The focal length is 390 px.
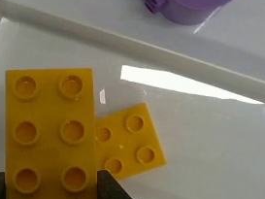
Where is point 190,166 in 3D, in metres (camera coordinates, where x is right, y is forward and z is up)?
(0.030, 0.207, -0.035)

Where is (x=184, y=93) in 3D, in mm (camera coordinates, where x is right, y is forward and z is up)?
(26, 208, 3)

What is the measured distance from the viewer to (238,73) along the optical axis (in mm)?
195

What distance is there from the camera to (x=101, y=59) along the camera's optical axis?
206 millimetres

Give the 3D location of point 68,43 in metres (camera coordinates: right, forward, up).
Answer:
(-0.034, 0.205, 0.030)

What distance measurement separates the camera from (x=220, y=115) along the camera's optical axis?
208 mm

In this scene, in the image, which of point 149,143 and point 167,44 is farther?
point 167,44

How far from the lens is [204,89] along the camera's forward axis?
0.21 metres

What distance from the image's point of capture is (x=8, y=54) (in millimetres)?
204

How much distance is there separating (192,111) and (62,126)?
0.317 feet

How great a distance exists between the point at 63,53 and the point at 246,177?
0.381ft

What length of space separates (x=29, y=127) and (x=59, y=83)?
0.72 inches

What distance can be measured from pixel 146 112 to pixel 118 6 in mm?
60

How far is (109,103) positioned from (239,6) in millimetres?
82

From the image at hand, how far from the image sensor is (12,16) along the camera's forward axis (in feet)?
0.66

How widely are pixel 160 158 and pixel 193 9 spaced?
69 millimetres

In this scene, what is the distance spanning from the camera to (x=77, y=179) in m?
0.13

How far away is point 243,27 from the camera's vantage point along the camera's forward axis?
0.21 m

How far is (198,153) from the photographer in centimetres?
20.7
